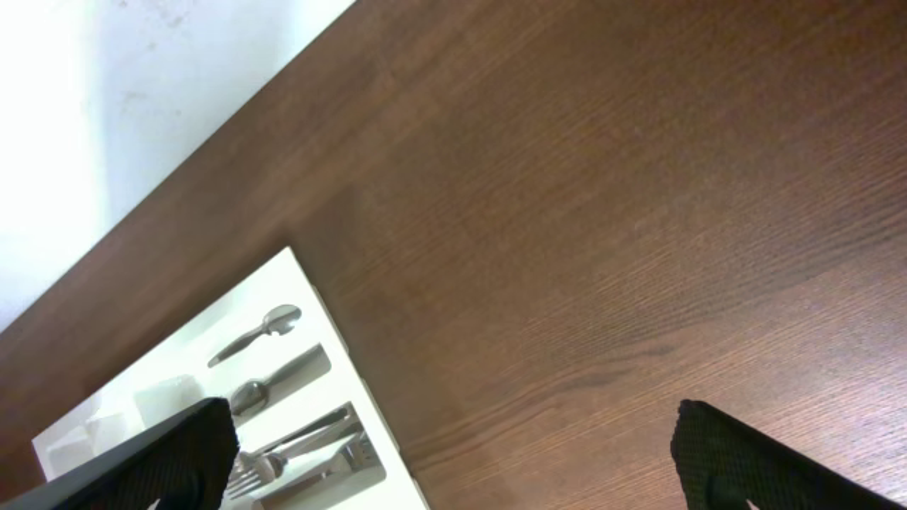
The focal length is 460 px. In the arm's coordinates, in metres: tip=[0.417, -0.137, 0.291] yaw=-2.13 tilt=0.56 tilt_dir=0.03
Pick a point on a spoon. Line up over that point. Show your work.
Spoon: at (278, 323)
Where the gripper would land: (570, 306)
Offset right in the picture ≈ -0.286 m
Offset up in the picture ≈ -0.028 m
Picture right, in the arm's axes = (cos(yaw), sin(yaw)) = (cos(-2.13), sin(-2.13)) = (-0.531, -0.848)
Picture up, in the arm's axes = (-sin(yaw), cos(yaw)) = (0.848, -0.531)
Move = offset right × picture right + offset up × picture up = -0.286 × (-0.531, -0.848) + (-0.028) × (0.848, -0.531) = (0.128, 0.257) m
Target = tip + move = (0.417, -0.137) + (0.128, 0.257) = (0.545, 0.120) m
Distance to move = √(0.128² + 0.257²) = 0.287 m
Already lined up (within 0.02 m)? 0.287 ≥ 0.02, so no
